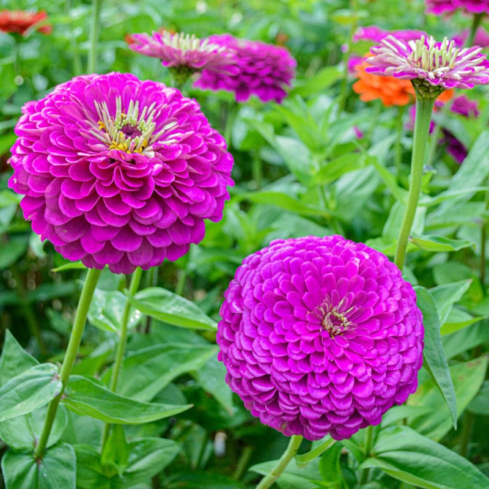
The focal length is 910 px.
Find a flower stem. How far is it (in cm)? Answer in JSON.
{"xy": [68, 356], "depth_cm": 46.7}
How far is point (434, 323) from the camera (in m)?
0.451
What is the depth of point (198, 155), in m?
0.439
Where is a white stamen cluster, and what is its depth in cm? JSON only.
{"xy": [135, 124], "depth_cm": 45.7}
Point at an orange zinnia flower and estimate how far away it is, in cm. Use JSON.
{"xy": [388, 89], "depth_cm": 66.7}
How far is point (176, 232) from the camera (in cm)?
42.7
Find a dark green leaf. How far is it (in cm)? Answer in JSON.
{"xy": [436, 351], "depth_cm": 44.6}
